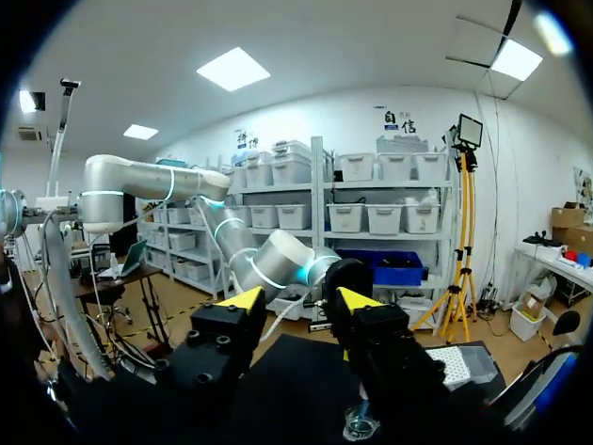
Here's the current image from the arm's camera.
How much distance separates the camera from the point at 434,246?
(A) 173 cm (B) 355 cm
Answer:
(A) 173 cm
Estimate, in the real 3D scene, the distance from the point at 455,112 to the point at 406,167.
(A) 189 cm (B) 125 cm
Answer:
(B) 125 cm
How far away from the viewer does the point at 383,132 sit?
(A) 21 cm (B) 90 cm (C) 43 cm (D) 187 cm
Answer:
(D) 187 cm
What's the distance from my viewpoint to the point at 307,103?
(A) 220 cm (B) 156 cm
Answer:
(A) 220 cm
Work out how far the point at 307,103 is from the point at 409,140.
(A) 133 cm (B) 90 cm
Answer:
(A) 133 cm
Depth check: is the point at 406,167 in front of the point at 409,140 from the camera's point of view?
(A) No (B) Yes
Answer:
(B) Yes
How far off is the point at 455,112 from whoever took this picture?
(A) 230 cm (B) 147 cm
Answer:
(B) 147 cm
